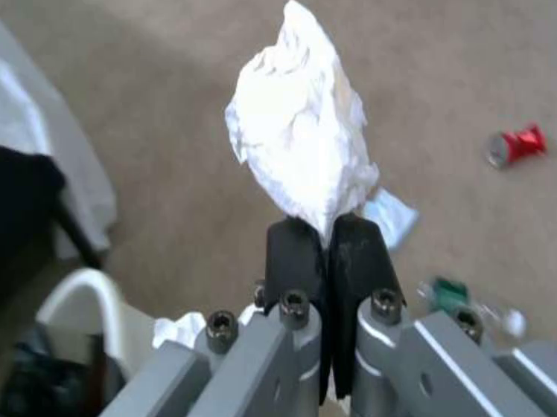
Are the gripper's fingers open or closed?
The fingers are closed together.
Can you tell me which is farther away, the crumpled white tissue located at (301, 126) or the spot at pixel (419, 310)? Use a full sentence.
For the crumpled white tissue located at (301, 126) versus the spot at pixel (419, 310), the deeper object is the spot at pixel (419, 310).
How much distance separates the camera from the spot at pixel (218, 119)? No need to be exact. Use a full sentence.
The range from the camera to the spot at pixel (218, 119) is 1023 millimetres.
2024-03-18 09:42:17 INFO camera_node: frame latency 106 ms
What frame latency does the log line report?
106 ms
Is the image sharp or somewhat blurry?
The image is somewhat blurry, especially on the floor in the background.
How much more distant from the viewpoint is the spot at pixel (387, 111) than the spot at pixel (165, 288)? No need to be exact. Use a full sentence.
The depth of the spot at pixel (387, 111) minus the depth of the spot at pixel (165, 288) comes out to 194 millimetres.
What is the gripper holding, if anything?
It is holding a crumpled white piece of paper or tissue.
The spot at pixel (75, 47) or the spot at pixel (225, 149), which one's closer? Use a full sentence.
Between the spot at pixel (225, 149) and the spot at pixel (75, 47), the one closer to the camera is the spot at pixel (225, 149).
